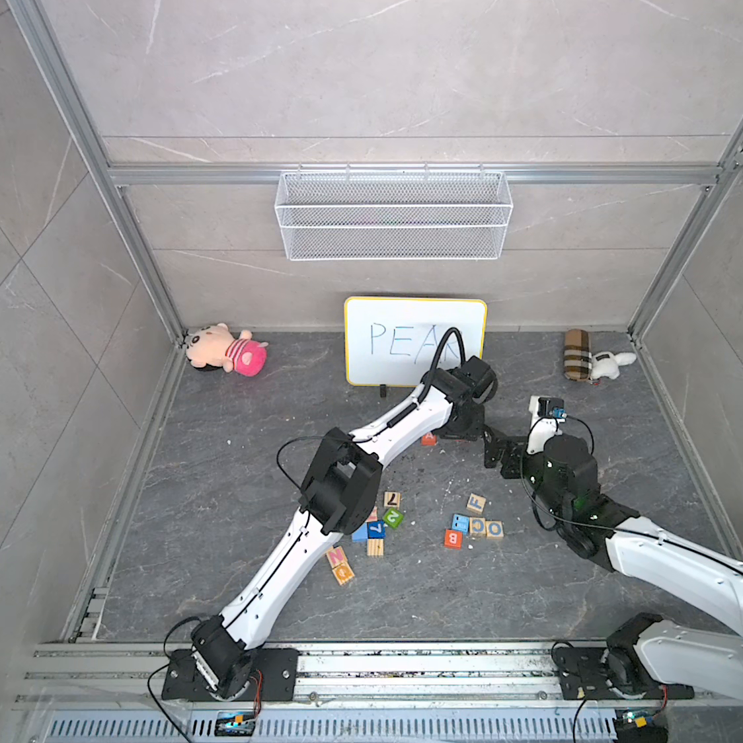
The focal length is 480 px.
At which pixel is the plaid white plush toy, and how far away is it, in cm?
(580, 364), 111.9 cm
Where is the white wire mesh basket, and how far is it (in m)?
(314, 223), 0.955 m
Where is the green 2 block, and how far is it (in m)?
(392, 517), 0.906 m
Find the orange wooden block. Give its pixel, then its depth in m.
(343, 573), 0.842 m
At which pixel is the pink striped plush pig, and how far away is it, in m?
(213, 345), 1.109 m
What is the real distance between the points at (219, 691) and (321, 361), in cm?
68.7
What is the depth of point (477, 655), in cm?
78.5
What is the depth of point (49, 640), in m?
0.810
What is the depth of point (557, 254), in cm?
109.7
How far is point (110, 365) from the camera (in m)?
0.975
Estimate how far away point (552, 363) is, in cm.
116.5
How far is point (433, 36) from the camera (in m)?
0.766
